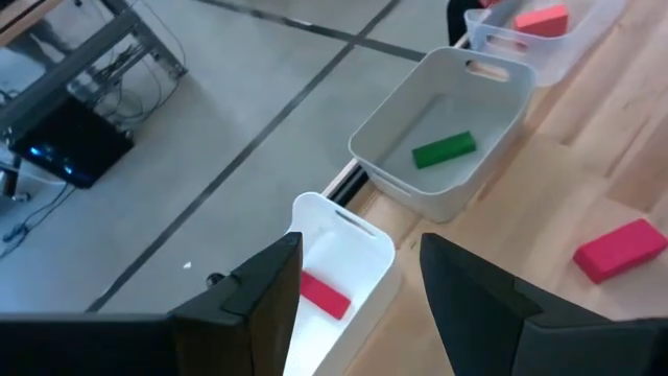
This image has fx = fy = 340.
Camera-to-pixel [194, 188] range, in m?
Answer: 1.967 meters
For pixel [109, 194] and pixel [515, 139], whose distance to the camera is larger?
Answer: pixel [109, 194]
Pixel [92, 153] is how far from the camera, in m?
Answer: 2.290 meters
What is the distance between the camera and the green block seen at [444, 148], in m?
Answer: 0.427 meters
